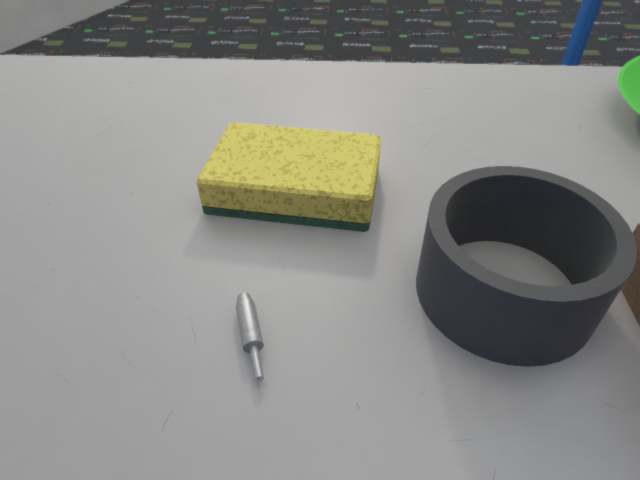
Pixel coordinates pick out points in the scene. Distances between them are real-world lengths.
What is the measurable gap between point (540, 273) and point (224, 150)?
7.88 inches

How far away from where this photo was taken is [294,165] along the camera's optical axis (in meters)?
0.304

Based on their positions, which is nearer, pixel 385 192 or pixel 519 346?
pixel 519 346

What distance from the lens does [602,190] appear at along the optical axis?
1.074 feet

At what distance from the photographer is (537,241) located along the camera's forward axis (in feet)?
0.925

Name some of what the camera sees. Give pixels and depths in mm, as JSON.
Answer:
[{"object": "plug", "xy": [250, 331], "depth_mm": 238}]

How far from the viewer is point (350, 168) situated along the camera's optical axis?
0.989ft

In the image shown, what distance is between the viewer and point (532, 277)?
27.4 cm

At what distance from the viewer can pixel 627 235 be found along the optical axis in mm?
228

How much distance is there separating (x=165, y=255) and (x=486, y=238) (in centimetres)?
18.6

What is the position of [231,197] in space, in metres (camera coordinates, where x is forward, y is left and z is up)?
(0.299, 0.053, 0.025)

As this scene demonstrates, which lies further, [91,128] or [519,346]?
[91,128]

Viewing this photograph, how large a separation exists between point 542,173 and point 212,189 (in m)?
0.183

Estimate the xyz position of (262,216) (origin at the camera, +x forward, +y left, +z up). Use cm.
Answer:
(30.5, 3.5, 1.4)

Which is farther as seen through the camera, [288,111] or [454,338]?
[288,111]

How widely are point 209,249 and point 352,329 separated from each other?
0.098 metres

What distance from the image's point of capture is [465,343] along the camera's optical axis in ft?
0.782

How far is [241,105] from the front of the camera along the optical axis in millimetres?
411
